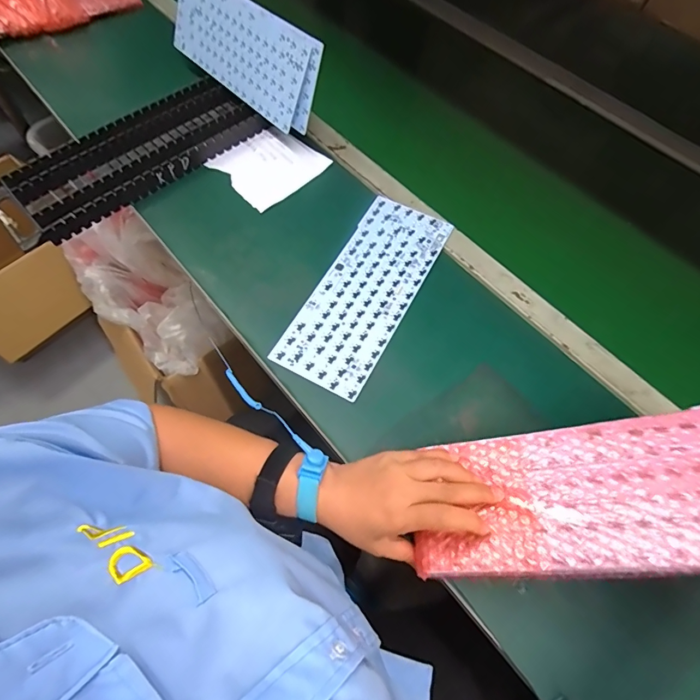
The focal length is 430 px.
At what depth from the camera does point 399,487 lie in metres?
0.384

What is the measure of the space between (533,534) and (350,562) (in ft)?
2.026

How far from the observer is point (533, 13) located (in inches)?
43.44

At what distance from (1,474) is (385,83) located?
1.353 metres

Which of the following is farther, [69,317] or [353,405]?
[69,317]

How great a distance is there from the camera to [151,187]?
636 millimetres

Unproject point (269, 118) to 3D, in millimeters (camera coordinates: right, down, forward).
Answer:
(-130, -369, 688)

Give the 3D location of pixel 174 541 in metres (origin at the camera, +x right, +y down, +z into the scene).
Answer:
(-0.106, 0.115, 0.250)

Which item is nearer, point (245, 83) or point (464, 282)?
point (464, 282)

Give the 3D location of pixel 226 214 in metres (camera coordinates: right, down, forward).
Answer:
(-0.177, -0.192, 0.609)

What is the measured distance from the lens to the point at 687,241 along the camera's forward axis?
3.929 ft

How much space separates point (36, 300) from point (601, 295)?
1.662 metres

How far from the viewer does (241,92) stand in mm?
704

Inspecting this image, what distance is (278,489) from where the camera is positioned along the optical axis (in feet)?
1.325

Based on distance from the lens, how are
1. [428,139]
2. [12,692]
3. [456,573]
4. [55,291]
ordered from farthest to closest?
[428,139]
[55,291]
[456,573]
[12,692]

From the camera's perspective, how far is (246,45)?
66.7 cm

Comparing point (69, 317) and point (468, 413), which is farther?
point (69, 317)

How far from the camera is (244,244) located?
23.61 inches

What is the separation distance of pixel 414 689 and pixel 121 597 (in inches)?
17.58

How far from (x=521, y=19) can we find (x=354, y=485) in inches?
50.73

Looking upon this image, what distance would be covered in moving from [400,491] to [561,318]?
0.344m

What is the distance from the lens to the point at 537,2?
1.084 metres

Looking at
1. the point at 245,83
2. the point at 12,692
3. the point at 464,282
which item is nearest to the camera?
the point at 12,692
